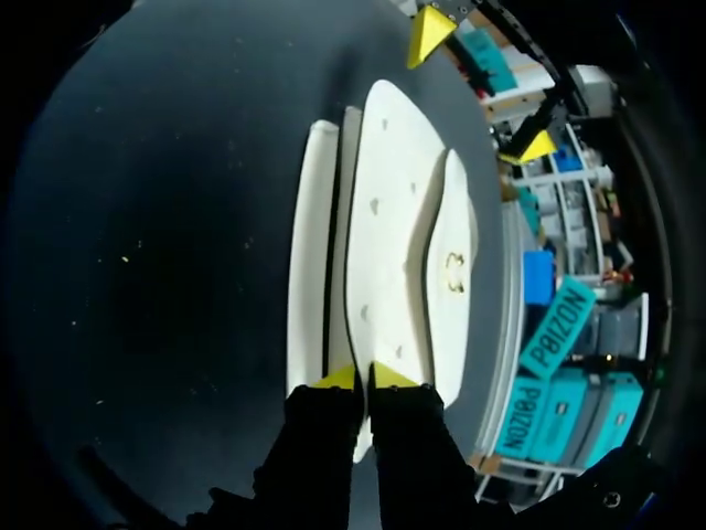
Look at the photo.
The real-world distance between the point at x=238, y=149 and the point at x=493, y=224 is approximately 43.9 centimetres.
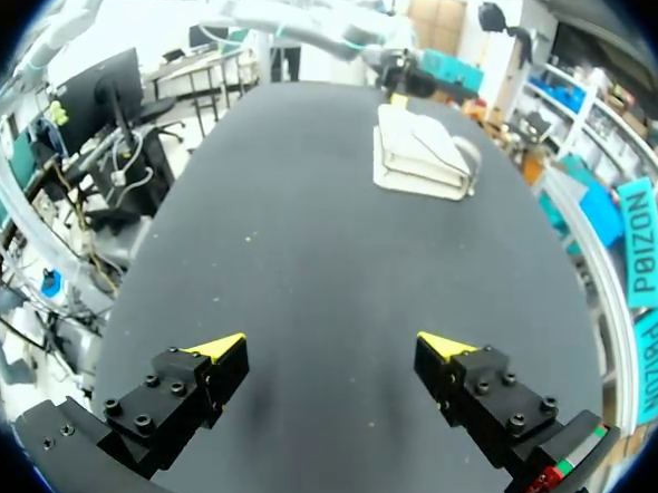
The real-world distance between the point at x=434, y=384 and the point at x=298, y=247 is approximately 18.5 centimetres.
